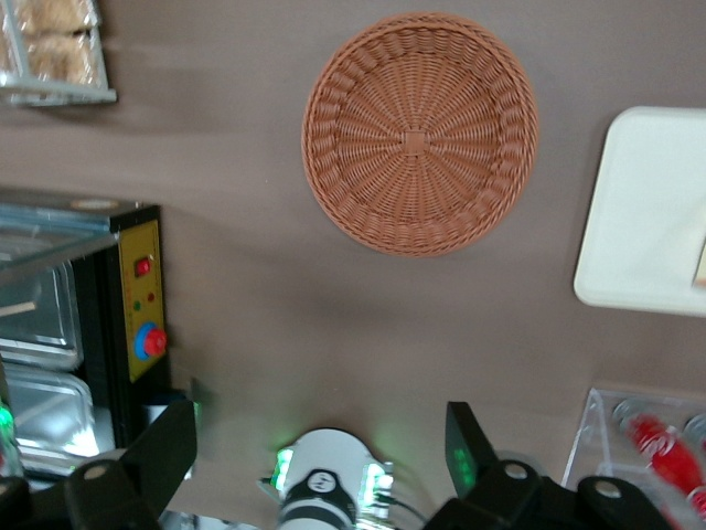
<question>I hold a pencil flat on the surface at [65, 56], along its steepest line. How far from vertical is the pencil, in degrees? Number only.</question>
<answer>85</answer>
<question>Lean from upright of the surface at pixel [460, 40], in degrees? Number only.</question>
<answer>28</answer>
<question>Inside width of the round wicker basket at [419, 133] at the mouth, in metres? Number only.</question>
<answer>0.275</answer>
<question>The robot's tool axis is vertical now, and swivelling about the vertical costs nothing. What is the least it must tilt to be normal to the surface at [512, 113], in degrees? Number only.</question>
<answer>61</answer>
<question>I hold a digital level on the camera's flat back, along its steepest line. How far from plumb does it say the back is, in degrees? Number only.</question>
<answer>72</answer>
